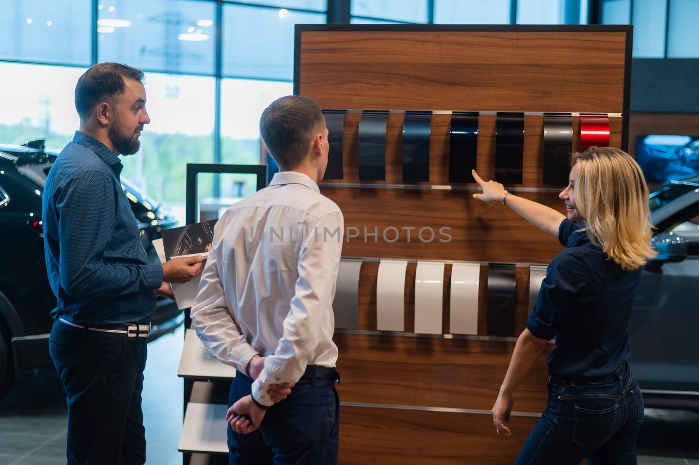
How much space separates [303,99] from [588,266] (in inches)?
33.4

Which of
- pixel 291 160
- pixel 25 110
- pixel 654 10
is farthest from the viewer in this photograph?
pixel 654 10

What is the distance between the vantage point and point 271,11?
336 inches

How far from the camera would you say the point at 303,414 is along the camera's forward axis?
57.1 inches

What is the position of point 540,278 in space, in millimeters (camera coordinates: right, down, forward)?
(701, 169, 2320)

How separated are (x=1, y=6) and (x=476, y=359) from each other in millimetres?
7722

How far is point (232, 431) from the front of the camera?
1.55 metres

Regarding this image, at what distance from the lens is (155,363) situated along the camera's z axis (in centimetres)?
492

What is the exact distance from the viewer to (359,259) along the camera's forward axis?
2.49m

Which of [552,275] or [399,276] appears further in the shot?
[399,276]

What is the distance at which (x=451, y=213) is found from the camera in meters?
2.42

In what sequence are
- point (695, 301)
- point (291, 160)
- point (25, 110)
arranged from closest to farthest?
point (291, 160), point (695, 301), point (25, 110)

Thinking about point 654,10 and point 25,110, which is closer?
point 25,110

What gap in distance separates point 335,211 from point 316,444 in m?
0.54

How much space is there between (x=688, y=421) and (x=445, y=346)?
7.50ft

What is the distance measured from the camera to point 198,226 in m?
2.30

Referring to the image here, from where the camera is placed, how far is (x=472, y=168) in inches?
92.6

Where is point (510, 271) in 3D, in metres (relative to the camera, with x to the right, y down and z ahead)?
(0.60, 0.15, 2.36)

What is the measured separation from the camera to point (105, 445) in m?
1.83

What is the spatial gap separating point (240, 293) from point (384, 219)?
1.05m

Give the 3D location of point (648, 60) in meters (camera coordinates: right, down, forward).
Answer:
(4.36, -2.52, 9.23)

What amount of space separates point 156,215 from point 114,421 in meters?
2.69
